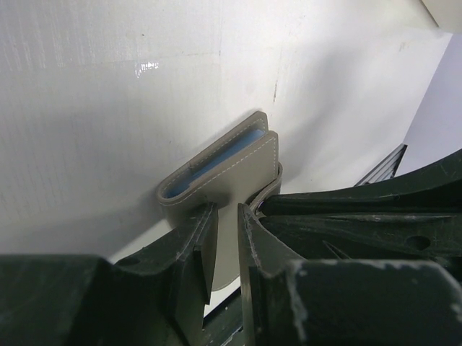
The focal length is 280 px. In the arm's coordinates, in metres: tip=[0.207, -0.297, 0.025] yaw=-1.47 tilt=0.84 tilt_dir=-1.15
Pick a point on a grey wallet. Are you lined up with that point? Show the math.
Grey wallet: pixel (238, 169)
Going straight down, the gripper lands at: (217, 200)
Error right in the picture ≈ 0.015 m
Error up in the picture ≈ 0.015 m
Picture right, in the arm's axes = (cos(yaw), sin(yaw)) = (cos(-1.47), sin(-1.47)) = (0.101, -0.995)
Picture up, in the arm's axes = (-sin(yaw), cos(yaw)) = (0.995, 0.101)
Move = error right × picture right + error up × picture up = 0.015 × (0.101, -0.995) + 0.015 × (0.995, 0.101) = (0.016, -0.013) m
Target = tip + move = (0.207, -0.297) + (0.016, -0.013) = (0.223, -0.310) m
Distance to move = √(0.016² + (-0.013)²) = 0.021 m
Lined up (within 0.02 m)? 0.021 ≥ 0.02, so no
